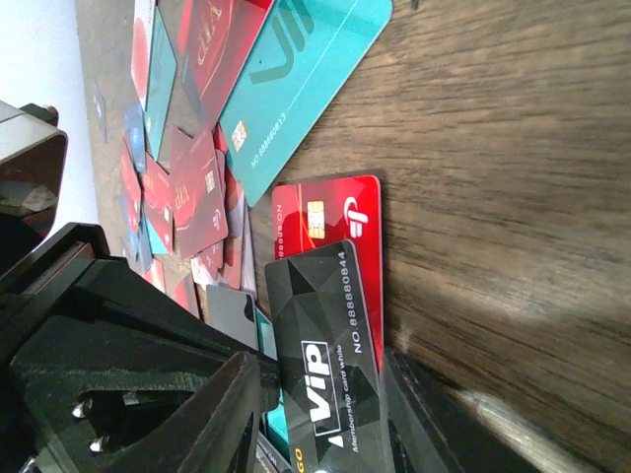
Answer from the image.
Q1. Sliding a ruler held flat across the picture from its top edge downward, which of the red card at (x=316, y=214) or the black VIP credit card at (x=329, y=384) does the ruler reach first?
A1. the red card

Q2. In a Cartesian frame with y pointing up over the image, would subtracting the y of the red card at (x=316, y=214) from the y of the black VIP credit card at (x=329, y=384) give a positive or negative number?
A2. negative

